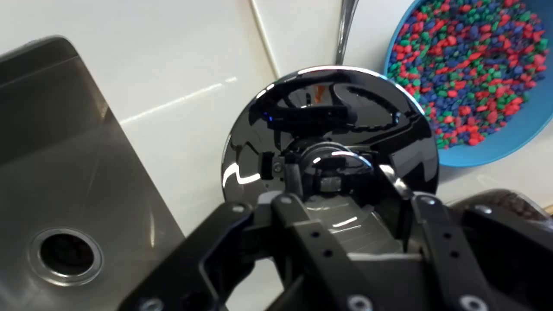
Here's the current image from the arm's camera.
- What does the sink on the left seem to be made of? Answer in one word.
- Metal
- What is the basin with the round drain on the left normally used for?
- It is normally used for washing things and draining away water.
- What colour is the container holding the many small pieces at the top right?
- Blue
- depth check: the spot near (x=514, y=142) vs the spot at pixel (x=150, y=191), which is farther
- the spot at pixel (x=150, y=191)
